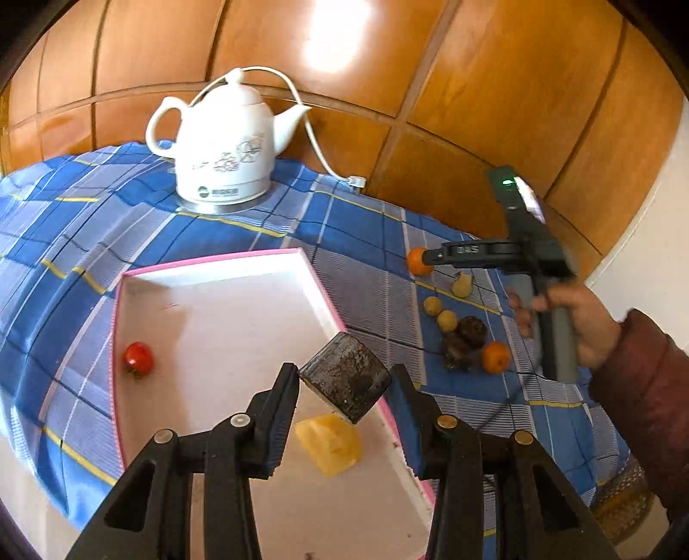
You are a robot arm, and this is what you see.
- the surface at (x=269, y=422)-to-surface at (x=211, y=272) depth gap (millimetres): 152
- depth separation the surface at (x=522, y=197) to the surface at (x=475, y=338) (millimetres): 104
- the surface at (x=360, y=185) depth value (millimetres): 469
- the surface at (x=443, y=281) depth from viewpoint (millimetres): 376
